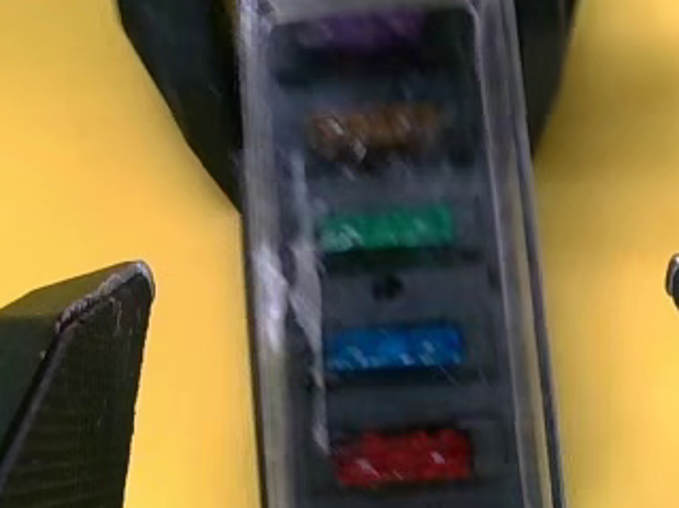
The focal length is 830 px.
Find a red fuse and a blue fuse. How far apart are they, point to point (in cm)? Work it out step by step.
Red fuse: at (426, 455), depth ~ 12.0 cm
Blue fuse: at (369, 349), depth ~ 12.1 cm
Offset in the image plane ~ 1.7 cm
Depth offset = 12.1 - 12.0 = 0.1 cm
Total distance = sqrt(offset in the image plane**2 + depth offset**2) = sqrt(1.7**2 + 0.1**2) = 1.7 cm
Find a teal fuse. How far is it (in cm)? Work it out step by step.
Pixel: (407, 226)
Opposite edges: (319, 233), (455, 225)
Size in pixels = sqrt((455 - 319)**2 + (233 - 225)**2) = 136 px
Physical size ~ 2.0 cm
Distance = focal length * physical size / size in pixels = 830 * 2.0 / 136 = 12.2 cm
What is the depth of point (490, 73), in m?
0.12
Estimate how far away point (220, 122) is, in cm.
13.9
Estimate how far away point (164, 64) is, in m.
0.14
